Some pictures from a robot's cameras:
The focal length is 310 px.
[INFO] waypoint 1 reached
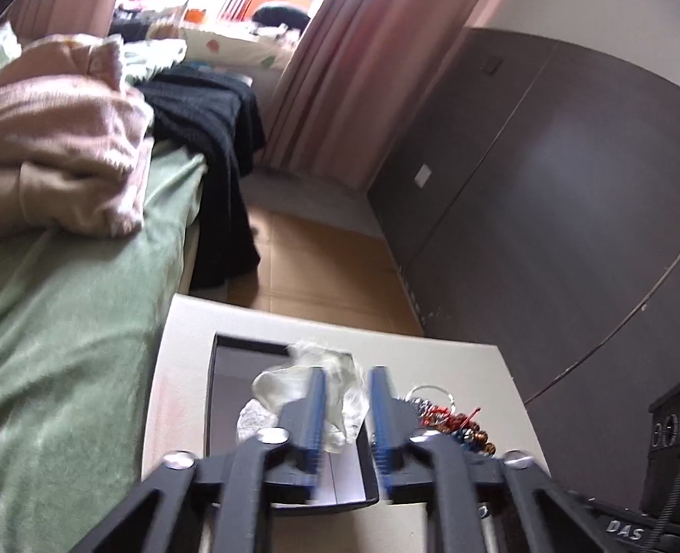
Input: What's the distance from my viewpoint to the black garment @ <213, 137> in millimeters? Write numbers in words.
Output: five hundred eleven millimetres
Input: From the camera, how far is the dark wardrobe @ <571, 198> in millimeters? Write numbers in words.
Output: six hundred twenty-six millimetres
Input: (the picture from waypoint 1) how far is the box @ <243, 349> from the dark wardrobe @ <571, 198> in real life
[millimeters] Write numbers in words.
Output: eight hundred thirty-one millimetres
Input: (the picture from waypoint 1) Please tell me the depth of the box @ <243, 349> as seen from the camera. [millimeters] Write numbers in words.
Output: two hundred two millimetres
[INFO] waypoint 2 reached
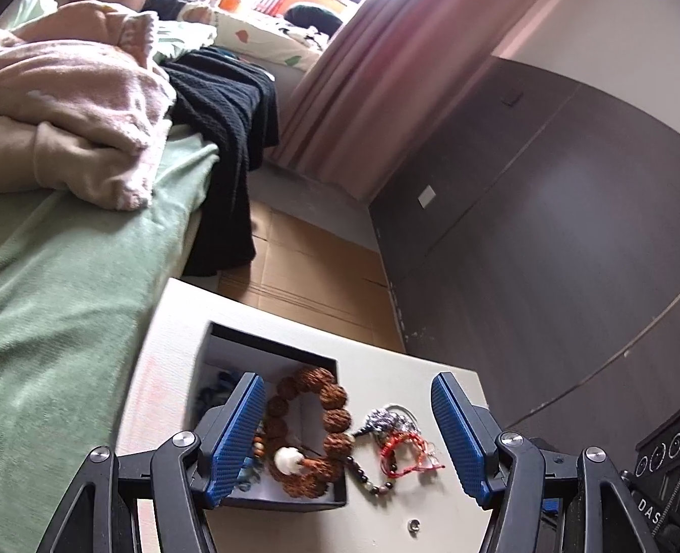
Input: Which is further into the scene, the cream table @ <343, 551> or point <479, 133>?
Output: point <479, 133>
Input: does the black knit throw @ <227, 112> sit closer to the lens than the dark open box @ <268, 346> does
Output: no
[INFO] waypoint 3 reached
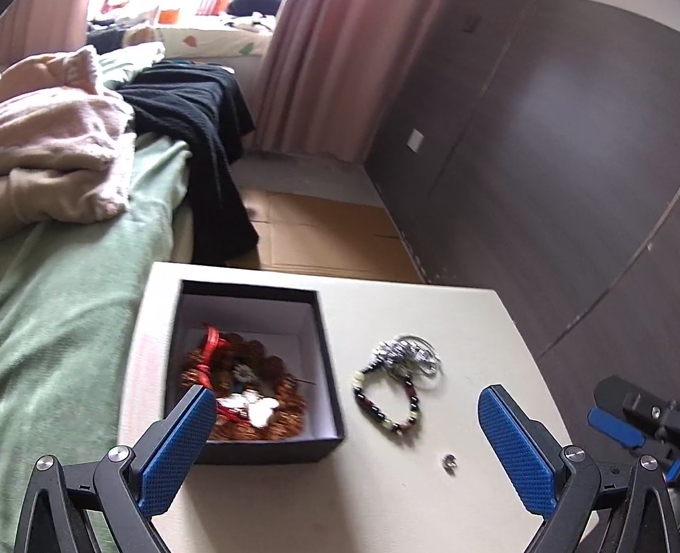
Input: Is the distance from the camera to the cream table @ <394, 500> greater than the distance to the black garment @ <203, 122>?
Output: no
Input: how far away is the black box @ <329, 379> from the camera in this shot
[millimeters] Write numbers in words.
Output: one hundred eighty-four millimetres
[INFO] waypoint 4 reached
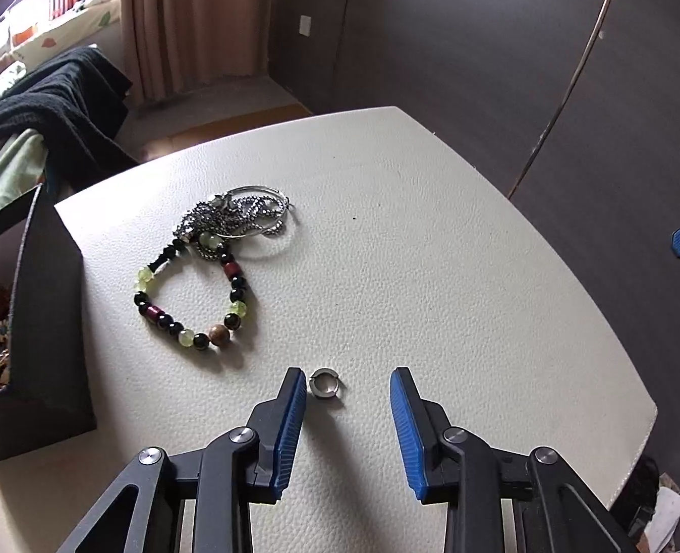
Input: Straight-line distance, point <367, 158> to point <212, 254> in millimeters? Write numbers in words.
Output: one hundred thirty millimetres
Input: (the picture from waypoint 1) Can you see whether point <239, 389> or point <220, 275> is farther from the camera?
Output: point <220, 275>
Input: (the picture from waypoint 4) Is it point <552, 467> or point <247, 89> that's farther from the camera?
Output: point <247, 89>
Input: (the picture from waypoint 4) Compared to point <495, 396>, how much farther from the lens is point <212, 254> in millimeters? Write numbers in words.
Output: twenty-seven millimetres
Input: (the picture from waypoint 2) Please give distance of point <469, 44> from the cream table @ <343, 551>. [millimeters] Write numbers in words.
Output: one thousand seven hundred four millimetres
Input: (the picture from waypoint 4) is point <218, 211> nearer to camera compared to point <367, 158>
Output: yes
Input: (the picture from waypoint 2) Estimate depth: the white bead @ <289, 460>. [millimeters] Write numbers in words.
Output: one hundred seventy millimetres
